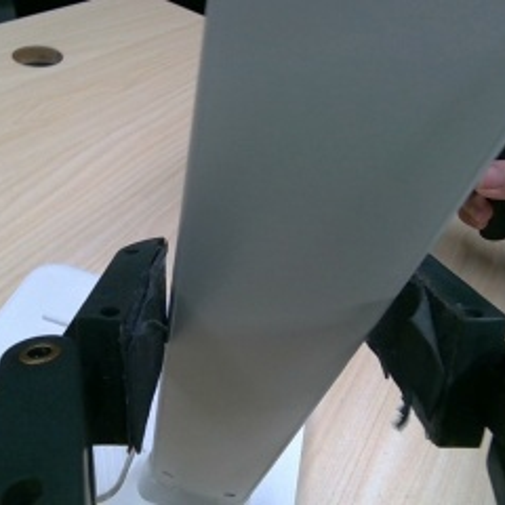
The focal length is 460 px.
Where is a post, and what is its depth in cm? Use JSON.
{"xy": [278, 211], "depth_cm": 6.9}
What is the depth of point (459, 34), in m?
0.05
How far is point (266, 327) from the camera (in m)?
0.09
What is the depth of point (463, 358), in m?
0.07
